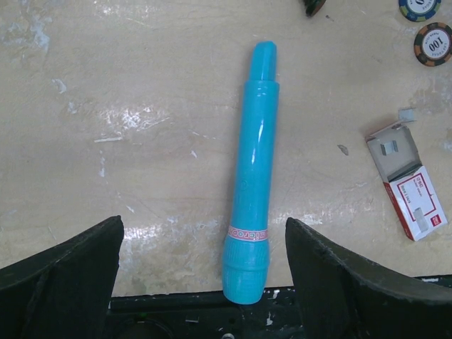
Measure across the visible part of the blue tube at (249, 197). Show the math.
Physical span ≈ 23.2 cm
Endpoints: (243, 304), (258, 43)
Apparent span = √((258 − 243)² + (304 − 43)²) = 261 px
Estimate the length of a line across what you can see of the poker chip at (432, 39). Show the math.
Physical span ≈ 3.9 cm
Endpoints: (425, 26), (444, 62)
Apparent span = √((444 − 425)² + (62 − 26)²) = 41 px
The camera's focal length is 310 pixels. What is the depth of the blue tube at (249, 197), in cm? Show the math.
Depth = focal length × physical span ÷ apparent span = 310 × 23.2 ÷ 261 = 27.6 cm
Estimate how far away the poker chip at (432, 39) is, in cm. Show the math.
Depth = focal length × physical span ÷ apparent span = 310 × 3.9 ÷ 41 = 29.5 cm
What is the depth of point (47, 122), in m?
0.28
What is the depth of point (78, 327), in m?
0.10
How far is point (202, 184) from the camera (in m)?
0.30
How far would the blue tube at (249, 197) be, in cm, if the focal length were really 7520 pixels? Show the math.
Depth = focal length × physical span ÷ apparent span = 7520 × 23.2 ÷ 261 = 668.4 cm
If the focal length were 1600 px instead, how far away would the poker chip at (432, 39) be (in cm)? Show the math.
Depth = focal length × physical span ÷ apparent span = 1600 × 3.9 ÷ 41 = 152.2 cm
